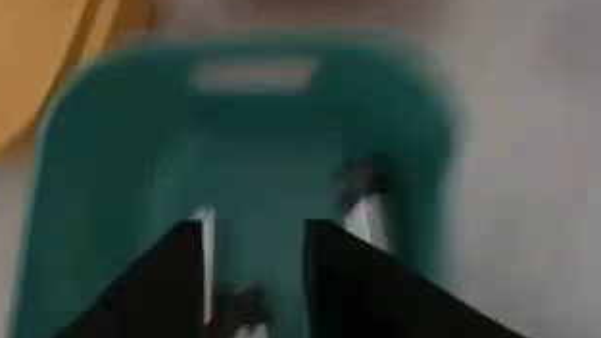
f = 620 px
**Question:** Straight-line distance, the point at column 550, row 4 to the point at column 473, row 289 (inches)?
**Answer:** 4 inches.

**Question:** farther from camera: the point at column 473, row 289 than the point at column 175, row 327? (Y/N)
**Answer:** Y.

**Question:** Compute the depth of the point at column 457, row 56 in camera coordinates. I need it in inches.
**Answer:** 8 inches.

**Question:** Please verify whether the lens is less than 16 inches from the point at column 35, row 114. (Y/N)
**Answer:** Y.

**Question:** camera to the point at column 550, row 4 distance pls
I need it in inches.
**Answer:** 8 inches.

**Question:** Estimate depth: the point at column 565, row 83. I need it in inches.
**Answer:** 8 inches.

**Question:** What is the depth value of the point at column 354, row 8 (inches)?
**Answer:** 9 inches.

